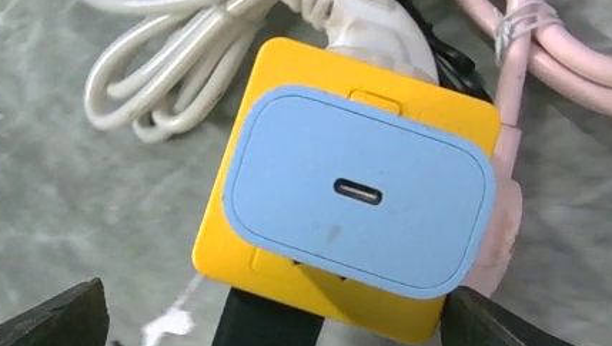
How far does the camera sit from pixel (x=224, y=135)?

Pixel (x=224, y=135) sits about 24.8 cm away.

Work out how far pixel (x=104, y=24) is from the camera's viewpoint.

Around 28.5 cm.

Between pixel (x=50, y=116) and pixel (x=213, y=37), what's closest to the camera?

Should be pixel (x=213, y=37).

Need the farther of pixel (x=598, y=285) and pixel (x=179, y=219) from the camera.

Pixel (x=179, y=219) is the farther one.

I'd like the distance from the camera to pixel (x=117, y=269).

Pixel (x=117, y=269) sits about 27.6 cm away.

